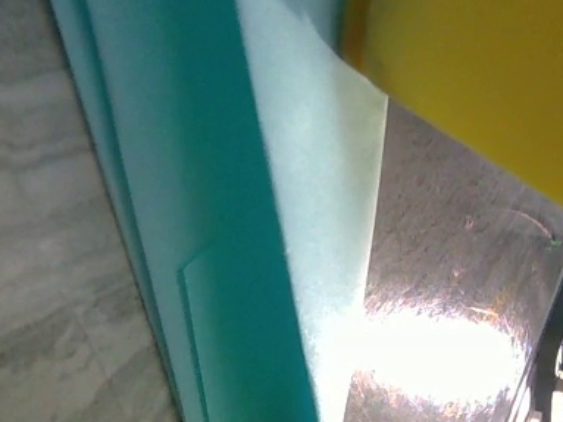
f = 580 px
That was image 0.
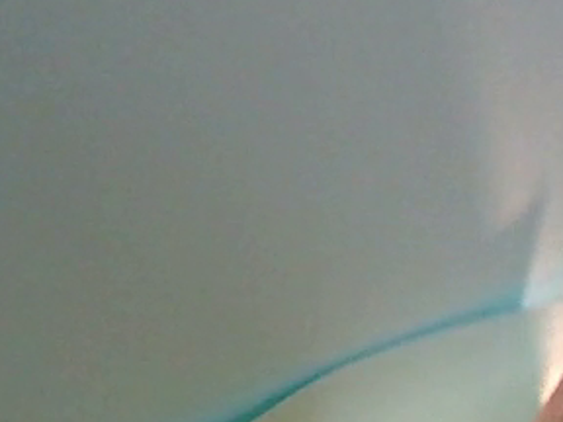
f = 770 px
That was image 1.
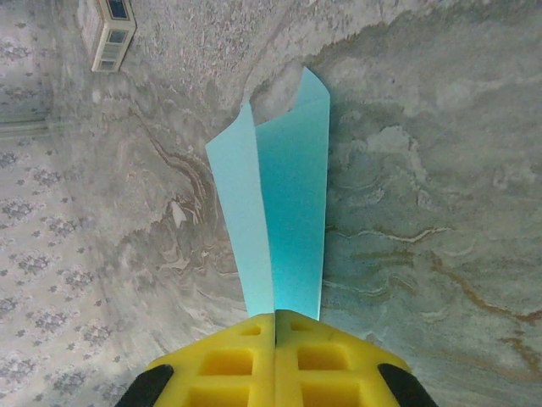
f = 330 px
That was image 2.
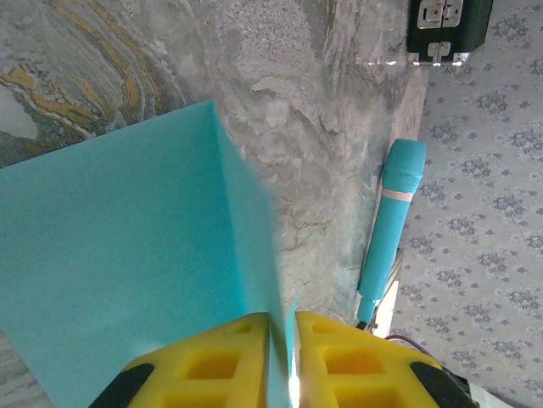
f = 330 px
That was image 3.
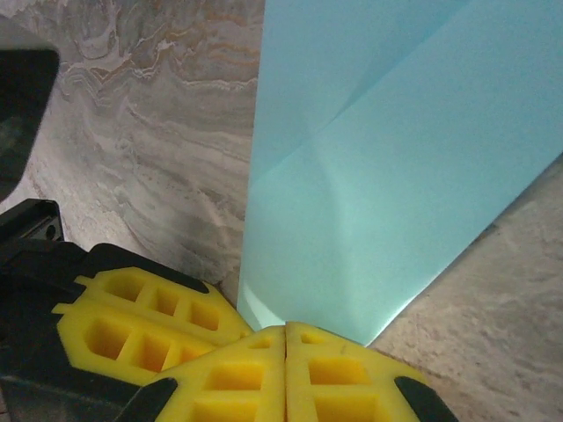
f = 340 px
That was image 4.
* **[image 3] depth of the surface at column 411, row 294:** 0.735 m.
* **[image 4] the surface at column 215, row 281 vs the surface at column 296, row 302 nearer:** The surface at column 296, row 302.
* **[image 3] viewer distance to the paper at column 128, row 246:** 0.118 m.
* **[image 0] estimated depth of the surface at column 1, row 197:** 0.050 m.
